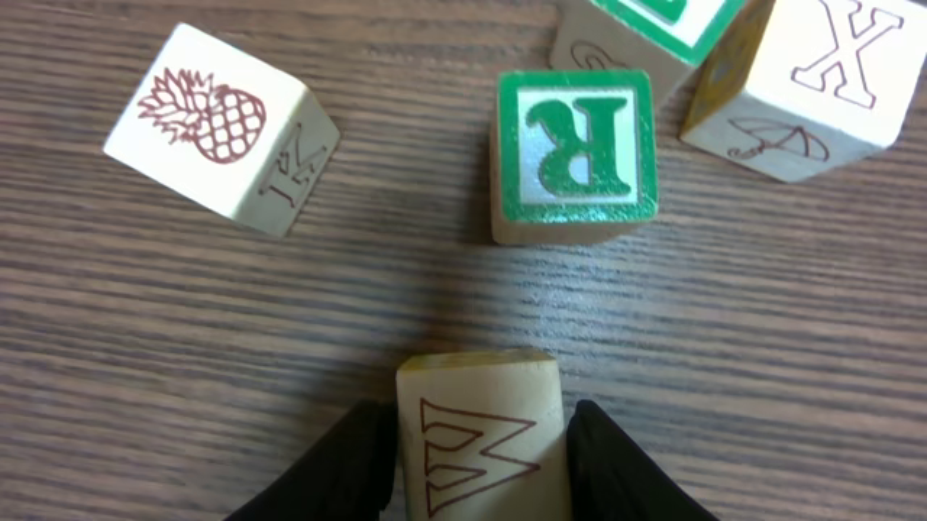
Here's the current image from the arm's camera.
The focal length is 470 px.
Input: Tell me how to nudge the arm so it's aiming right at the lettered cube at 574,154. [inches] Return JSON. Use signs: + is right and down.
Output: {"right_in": 0.8, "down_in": -2.0}
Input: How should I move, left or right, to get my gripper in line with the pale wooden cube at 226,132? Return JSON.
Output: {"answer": "left"}
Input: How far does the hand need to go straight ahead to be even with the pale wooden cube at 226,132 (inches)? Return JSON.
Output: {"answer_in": 0.8}
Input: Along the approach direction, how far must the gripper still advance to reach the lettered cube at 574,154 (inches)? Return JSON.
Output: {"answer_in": 0.7}
